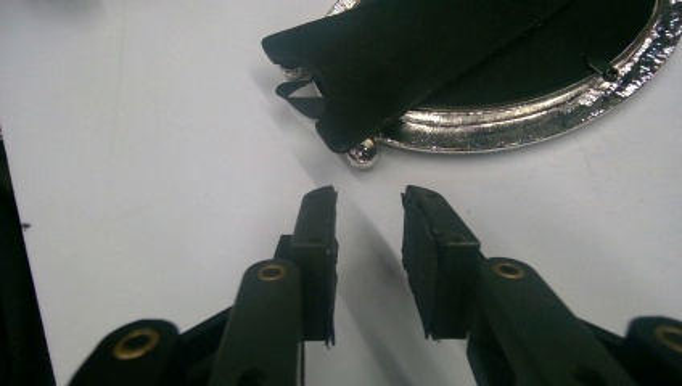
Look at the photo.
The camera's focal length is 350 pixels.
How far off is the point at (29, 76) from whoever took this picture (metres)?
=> 0.174 m.
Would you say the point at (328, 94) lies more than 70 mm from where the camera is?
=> Yes.
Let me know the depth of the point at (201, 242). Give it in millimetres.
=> 127 mm.
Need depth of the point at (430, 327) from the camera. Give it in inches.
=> 3.0 in.
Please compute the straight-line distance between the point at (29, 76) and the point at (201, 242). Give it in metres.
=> 0.138 m.
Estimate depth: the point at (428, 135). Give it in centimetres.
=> 13.3 cm.
